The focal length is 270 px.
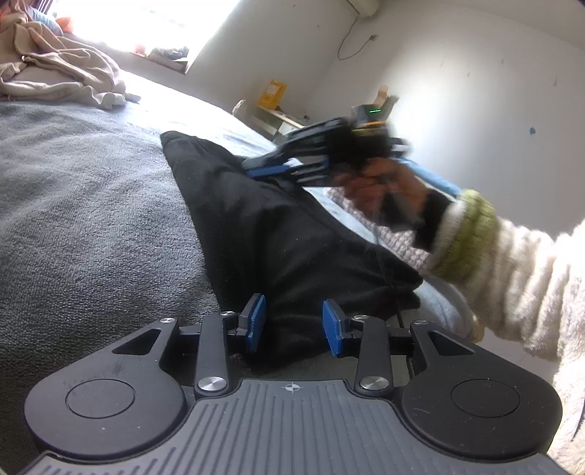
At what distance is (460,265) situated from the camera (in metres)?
0.293

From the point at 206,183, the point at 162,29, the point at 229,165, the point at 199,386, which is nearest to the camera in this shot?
the point at 199,386

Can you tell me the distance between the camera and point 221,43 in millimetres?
1719

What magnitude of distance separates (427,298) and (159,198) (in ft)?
1.236

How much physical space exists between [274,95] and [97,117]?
7.031 feet

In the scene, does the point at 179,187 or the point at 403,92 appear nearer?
the point at 179,187

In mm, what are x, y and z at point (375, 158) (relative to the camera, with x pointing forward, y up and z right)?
(292, 93, 92)

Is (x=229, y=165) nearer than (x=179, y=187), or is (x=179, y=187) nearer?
(x=179, y=187)

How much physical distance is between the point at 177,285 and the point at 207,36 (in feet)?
7.617

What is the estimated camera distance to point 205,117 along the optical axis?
76.9 centimetres

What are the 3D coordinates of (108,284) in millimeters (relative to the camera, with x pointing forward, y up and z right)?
(101, -20, -82)

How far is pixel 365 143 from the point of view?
286 mm

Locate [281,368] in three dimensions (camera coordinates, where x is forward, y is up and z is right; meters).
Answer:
(0.128, -0.064, -0.006)

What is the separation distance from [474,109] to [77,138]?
2111 millimetres

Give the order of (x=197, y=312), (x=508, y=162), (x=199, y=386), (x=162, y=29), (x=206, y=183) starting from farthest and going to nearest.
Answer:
(x=162, y=29)
(x=508, y=162)
(x=206, y=183)
(x=197, y=312)
(x=199, y=386)

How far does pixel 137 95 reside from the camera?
0.480m

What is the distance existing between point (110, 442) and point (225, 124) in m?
0.917

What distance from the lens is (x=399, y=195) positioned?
288 mm

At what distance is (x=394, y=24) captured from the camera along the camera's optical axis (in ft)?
6.223

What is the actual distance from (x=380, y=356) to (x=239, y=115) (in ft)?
6.084

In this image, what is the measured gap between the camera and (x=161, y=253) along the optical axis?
5.65 inches

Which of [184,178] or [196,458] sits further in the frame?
[184,178]

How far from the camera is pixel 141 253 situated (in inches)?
5.18
